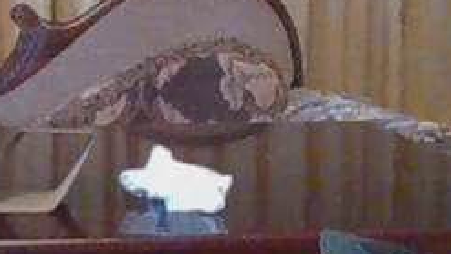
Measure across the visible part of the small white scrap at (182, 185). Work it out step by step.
Physical size ~ 6.9 cm
Opposite edges: (141, 168), (224, 203)
Size in pixels = sqrt((224 - 141)**2 + (203 - 168)**2) = 90 px
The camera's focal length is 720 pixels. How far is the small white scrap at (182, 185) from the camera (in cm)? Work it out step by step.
Depth = focal length * physical size / size in pixels = 720 * 6.9 / 90 = 55.2 cm
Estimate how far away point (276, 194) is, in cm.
56.6
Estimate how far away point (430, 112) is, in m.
2.719
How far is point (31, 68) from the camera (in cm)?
207.8
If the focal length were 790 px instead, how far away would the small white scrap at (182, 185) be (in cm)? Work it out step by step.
Depth = focal length * physical size / size in pixels = 790 * 6.9 / 90 = 60.6 cm
